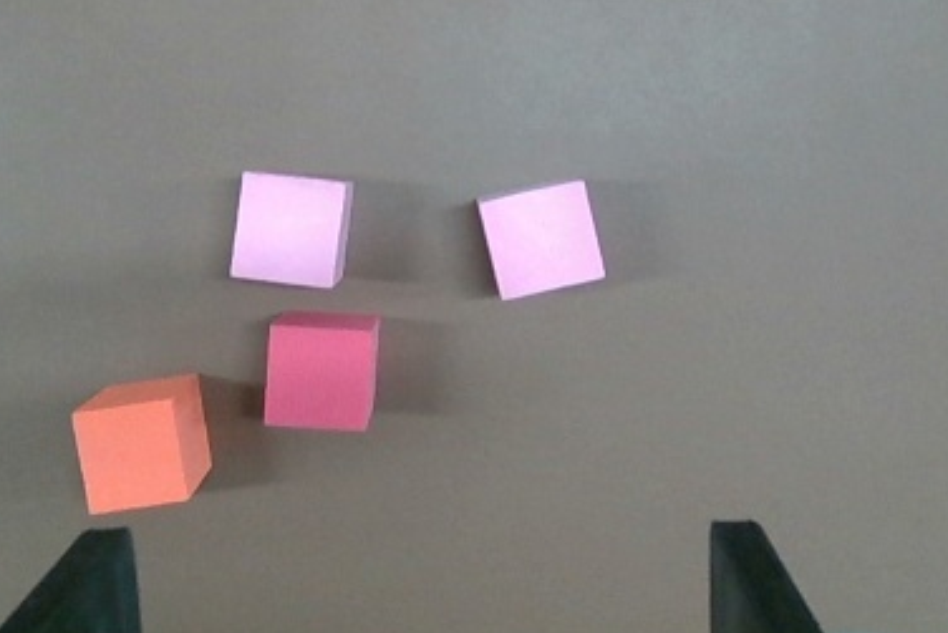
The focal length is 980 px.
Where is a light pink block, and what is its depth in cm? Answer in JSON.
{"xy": [291, 240], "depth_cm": 56.6}
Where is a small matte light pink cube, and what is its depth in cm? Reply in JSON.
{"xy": [538, 230], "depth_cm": 56.9}
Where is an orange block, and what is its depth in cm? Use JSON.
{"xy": [139, 432], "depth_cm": 56.5}
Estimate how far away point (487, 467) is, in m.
0.635
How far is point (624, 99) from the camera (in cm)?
62.6
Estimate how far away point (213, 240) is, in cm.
62.6
